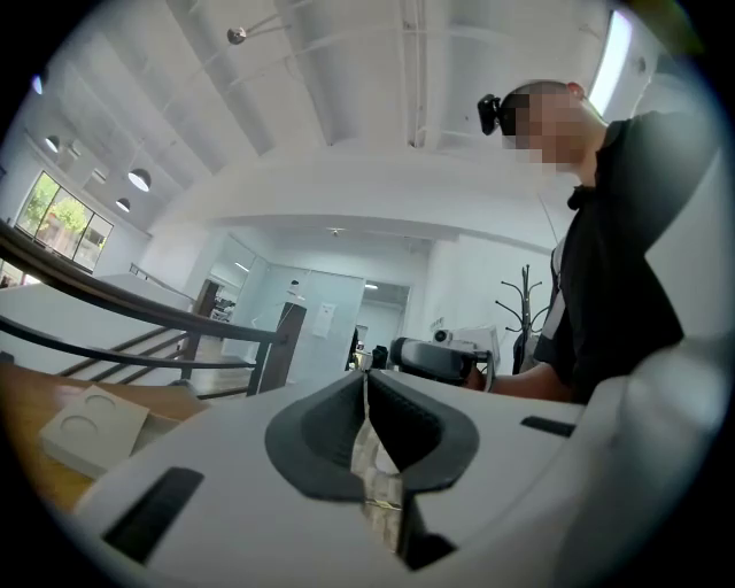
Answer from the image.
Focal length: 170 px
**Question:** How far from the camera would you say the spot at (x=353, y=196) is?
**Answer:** The spot at (x=353, y=196) sits about 1.669 m away.

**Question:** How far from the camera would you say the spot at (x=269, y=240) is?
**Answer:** The spot at (x=269, y=240) sits about 4.027 m away.

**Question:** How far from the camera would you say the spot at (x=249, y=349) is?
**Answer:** The spot at (x=249, y=349) sits about 3.262 m away.

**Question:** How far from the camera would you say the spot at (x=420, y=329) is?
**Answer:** The spot at (x=420, y=329) sits about 2.808 m away.

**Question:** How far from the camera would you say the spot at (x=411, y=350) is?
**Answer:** The spot at (x=411, y=350) sits about 0.154 m away.

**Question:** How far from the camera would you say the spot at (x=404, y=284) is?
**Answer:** The spot at (x=404, y=284) sits about 3.447 m away.

